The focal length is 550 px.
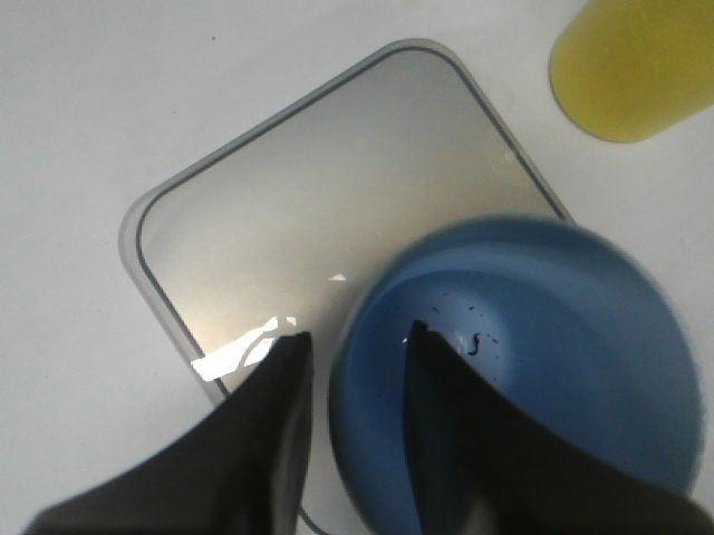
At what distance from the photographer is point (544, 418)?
0.535 feet

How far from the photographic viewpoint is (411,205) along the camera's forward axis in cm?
19.9

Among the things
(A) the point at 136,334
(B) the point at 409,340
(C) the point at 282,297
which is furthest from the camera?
(A) the point at 136,334

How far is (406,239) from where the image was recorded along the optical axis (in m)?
0.197

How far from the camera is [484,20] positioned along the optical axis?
0.813 ft

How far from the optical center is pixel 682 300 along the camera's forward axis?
0.237 m

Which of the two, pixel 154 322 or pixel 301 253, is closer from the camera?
pixel 301 253

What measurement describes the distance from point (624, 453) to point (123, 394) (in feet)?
0.591

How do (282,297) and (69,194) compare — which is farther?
(69,194)

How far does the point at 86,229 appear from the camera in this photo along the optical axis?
226 mm

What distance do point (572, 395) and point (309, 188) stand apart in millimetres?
108

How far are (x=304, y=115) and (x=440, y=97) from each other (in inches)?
2.01

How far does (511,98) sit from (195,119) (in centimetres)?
13.8

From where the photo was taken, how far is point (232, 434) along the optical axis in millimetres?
77

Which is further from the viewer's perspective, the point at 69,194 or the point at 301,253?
the point at 69,194

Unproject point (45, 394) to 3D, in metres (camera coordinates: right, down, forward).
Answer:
(-0.123, 0.060, 0.217)

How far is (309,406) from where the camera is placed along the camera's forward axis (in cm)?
11.0

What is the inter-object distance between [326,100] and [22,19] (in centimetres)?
14.3

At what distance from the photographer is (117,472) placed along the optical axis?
21.6cm

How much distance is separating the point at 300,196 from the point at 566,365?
0.337 feet

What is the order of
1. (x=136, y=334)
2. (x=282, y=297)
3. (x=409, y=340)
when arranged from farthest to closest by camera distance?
(x=136, y=334)
(x=282, y=297)
(x=409, y=340)

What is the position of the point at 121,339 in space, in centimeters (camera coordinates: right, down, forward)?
(-9.5, 3.9, 22.2)

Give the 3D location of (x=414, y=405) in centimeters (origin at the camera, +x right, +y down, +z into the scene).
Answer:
(1.2, 3.3, 11.2)
